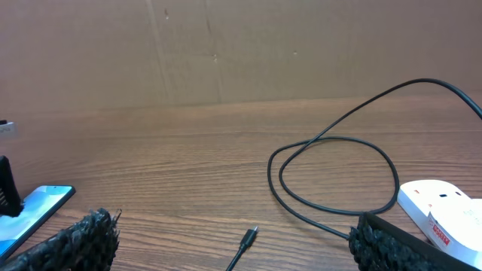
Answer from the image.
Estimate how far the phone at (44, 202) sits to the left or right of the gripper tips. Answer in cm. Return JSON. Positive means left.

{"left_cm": 30.5}

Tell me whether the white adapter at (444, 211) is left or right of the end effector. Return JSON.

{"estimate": "right"}

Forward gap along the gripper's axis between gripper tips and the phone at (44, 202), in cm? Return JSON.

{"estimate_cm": 22.4}

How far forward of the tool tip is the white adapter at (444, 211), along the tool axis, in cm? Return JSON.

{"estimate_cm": 11.8}

